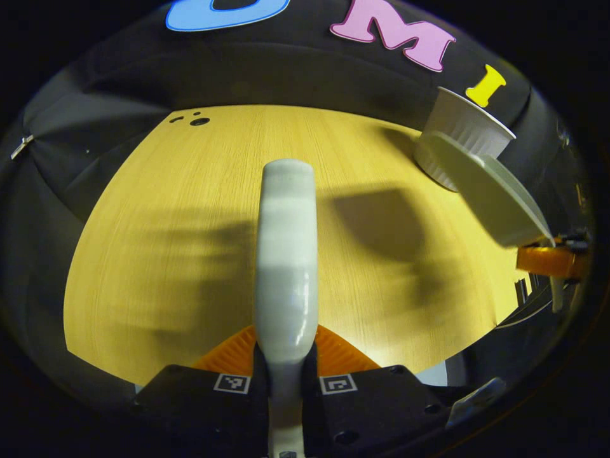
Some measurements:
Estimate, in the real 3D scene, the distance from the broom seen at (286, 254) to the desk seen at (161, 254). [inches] 8.1 inches
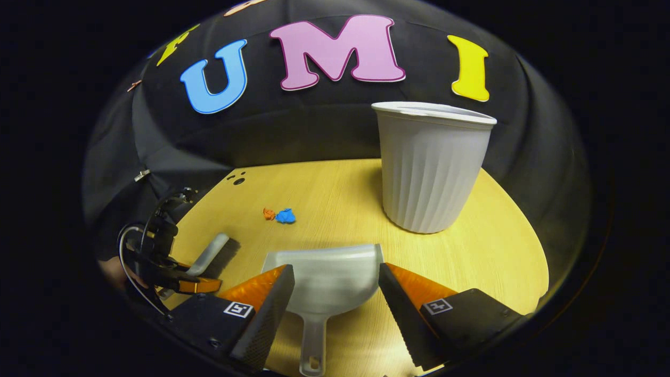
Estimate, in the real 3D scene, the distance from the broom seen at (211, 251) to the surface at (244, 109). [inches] 20.7 inches
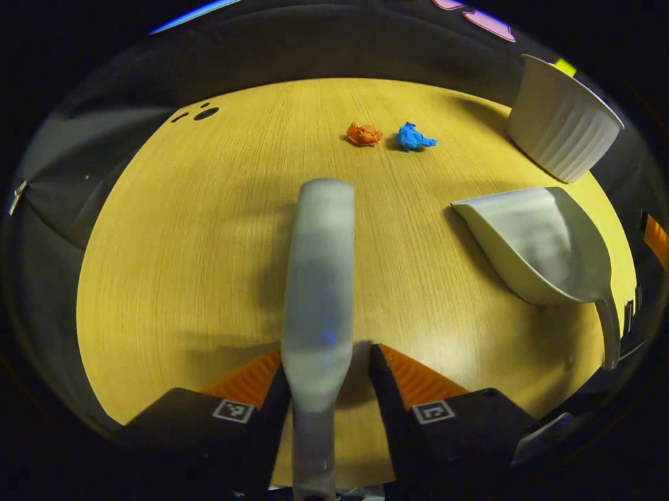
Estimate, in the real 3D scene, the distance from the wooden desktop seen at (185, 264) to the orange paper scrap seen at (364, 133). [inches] 9.2 inches
